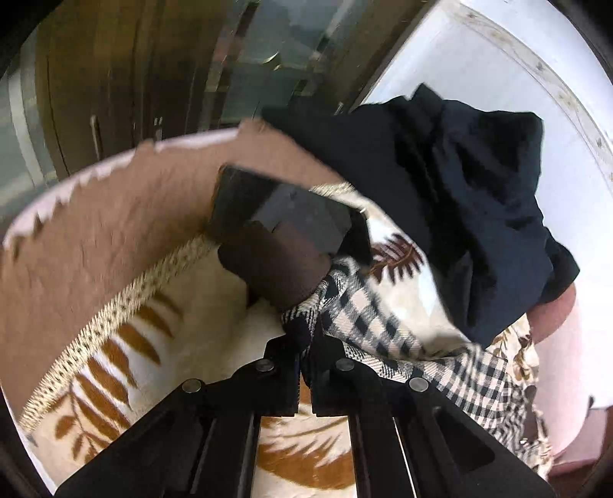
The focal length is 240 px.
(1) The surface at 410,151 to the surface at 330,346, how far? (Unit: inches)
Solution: 11.5
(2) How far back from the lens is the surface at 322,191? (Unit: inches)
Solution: 9.1
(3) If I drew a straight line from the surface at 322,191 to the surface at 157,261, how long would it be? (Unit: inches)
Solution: 6.6
